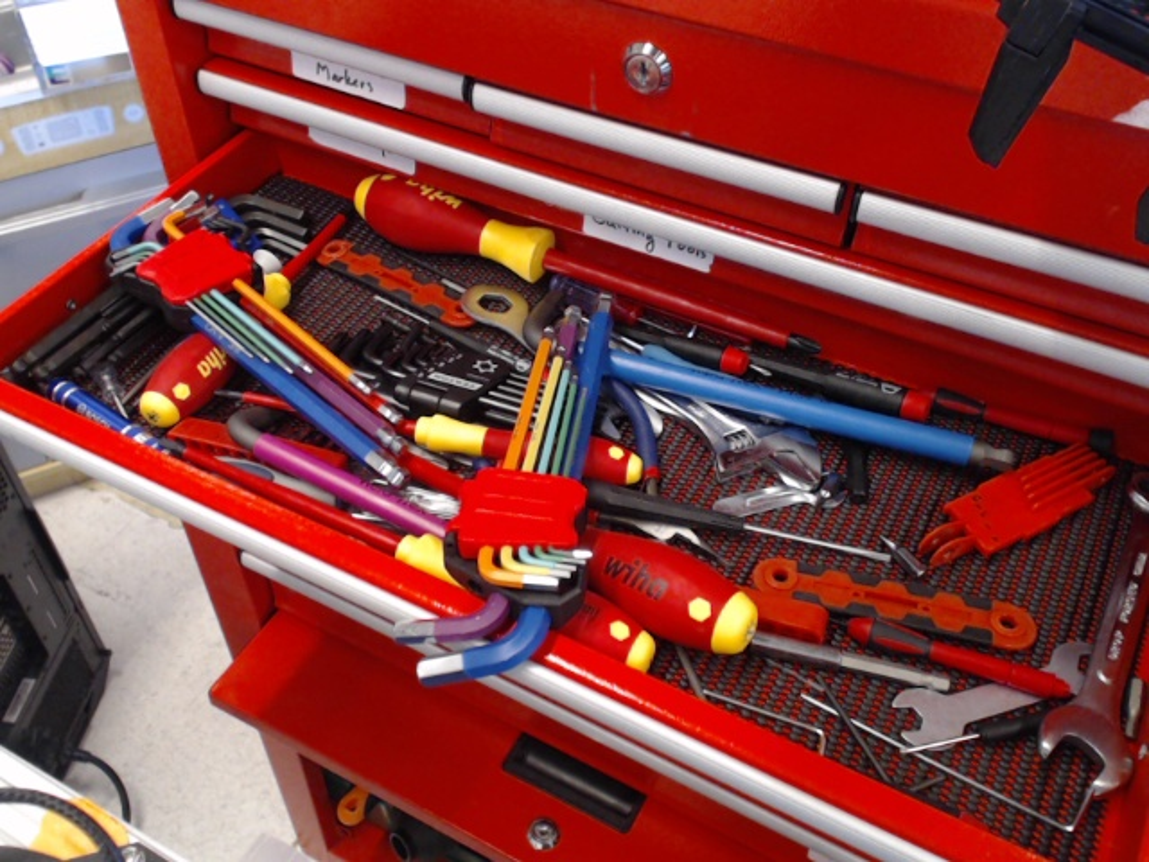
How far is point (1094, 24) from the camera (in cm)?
28.6
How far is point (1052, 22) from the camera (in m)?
0.281
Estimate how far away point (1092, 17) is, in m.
0.285
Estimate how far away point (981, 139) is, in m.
0.308
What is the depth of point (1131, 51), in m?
0.286
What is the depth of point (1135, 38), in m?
0.284
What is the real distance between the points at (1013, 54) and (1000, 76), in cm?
0.7
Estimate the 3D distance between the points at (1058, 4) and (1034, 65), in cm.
1.6
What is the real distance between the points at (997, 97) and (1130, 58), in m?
0.033
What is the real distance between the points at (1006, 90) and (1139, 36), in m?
0.034
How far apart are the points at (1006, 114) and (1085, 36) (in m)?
0.026
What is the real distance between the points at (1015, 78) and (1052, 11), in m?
0.019
